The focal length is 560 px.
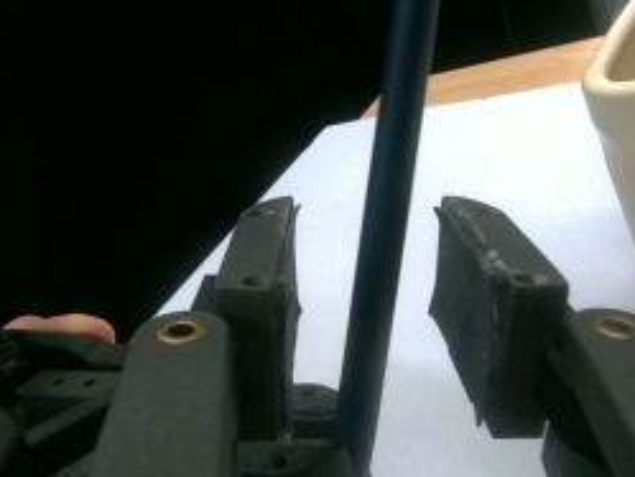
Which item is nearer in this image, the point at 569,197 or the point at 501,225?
the point at 501,225

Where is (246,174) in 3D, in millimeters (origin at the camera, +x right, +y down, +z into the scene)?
(-168, -150, 1330)

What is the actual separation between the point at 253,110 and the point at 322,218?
94.5cm

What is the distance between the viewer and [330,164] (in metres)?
0.513

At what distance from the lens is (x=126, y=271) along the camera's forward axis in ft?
3.809

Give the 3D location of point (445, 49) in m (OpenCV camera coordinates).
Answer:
(0.325, -0.479, 1.419)

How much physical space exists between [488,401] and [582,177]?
27.1 cm

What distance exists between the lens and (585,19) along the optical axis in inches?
54.96

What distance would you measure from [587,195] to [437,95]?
0.914 ft

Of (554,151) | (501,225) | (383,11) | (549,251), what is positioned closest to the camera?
(501,225)

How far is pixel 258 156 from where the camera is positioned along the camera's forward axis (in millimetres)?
1352

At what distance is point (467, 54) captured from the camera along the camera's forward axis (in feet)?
4.576

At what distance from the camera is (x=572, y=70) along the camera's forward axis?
0.440m

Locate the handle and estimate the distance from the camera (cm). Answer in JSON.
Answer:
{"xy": [399, 118], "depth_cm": 8.2}

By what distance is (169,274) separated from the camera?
1.217 metres

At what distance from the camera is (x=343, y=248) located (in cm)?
39.8

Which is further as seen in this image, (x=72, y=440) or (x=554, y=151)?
(x=554, y=151)

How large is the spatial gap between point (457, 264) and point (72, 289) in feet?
3.726
